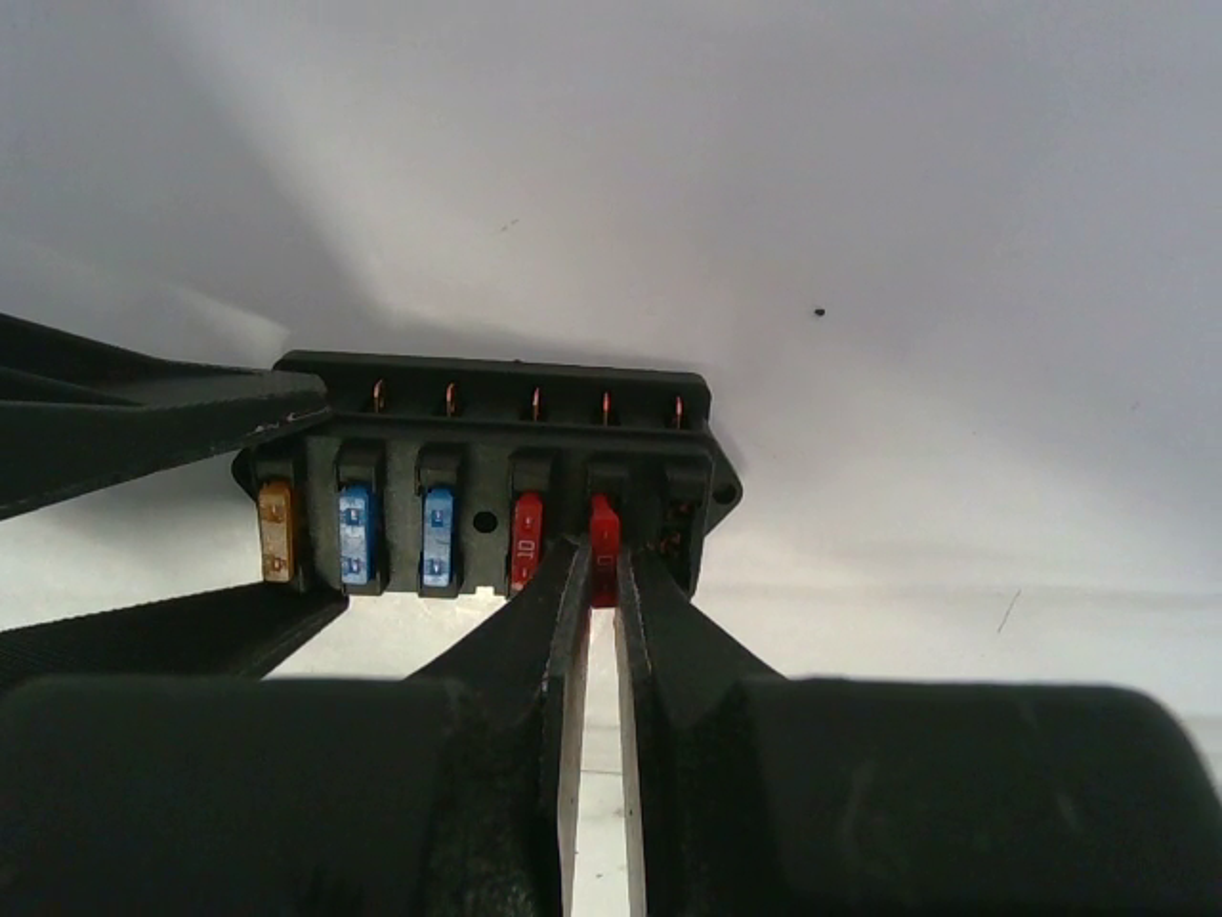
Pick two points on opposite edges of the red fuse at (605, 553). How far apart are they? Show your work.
True size ≈ 2.1 cm
Edge pixels: (605, 497), (605, 606)
Size in pixels = 606 − 497 = 109 px
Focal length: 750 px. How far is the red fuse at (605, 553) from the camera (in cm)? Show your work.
Depth = focal length × true size ÷ size in pixels = 750 × 2.1 ÷ 109 = 14.4 cm
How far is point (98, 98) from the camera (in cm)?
14.2
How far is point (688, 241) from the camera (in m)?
0.157
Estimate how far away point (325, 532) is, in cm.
15.4
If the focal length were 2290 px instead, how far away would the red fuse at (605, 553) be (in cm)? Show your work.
Depth = focal length × true size ÷ size in pixels = 2290 × 2.1 ÷ 109 = 44.1 cm
